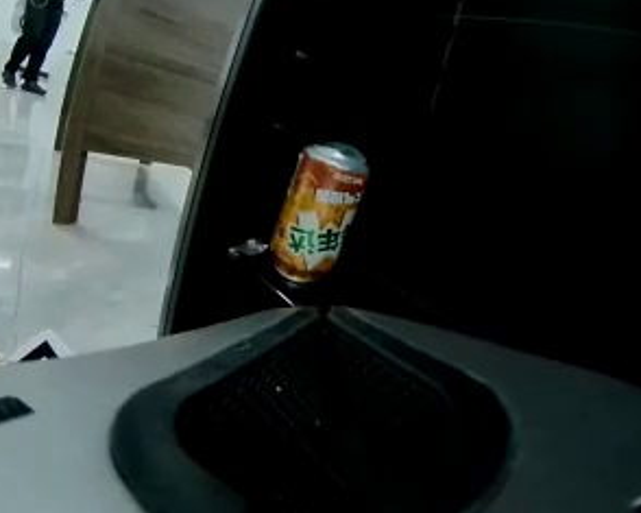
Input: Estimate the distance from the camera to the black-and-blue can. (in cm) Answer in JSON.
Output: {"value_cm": null}
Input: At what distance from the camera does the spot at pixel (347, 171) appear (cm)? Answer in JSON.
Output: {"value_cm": 24.8}
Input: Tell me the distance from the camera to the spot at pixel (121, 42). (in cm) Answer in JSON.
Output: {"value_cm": 59.5}
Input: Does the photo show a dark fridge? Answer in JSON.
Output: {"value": false}
